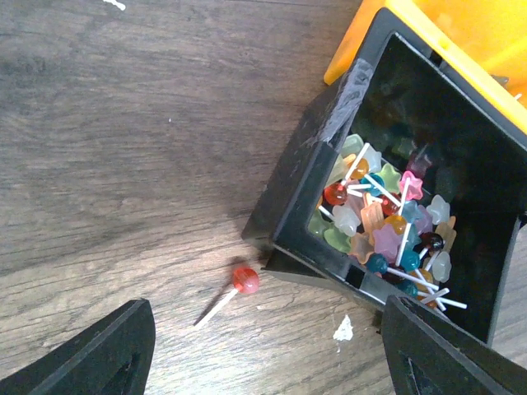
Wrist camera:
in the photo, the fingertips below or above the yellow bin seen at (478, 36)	Below
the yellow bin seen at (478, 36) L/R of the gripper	Right
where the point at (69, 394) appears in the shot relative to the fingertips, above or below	Below
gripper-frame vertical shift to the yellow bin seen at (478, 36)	0.083 m up
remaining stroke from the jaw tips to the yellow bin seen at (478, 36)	0.205 m
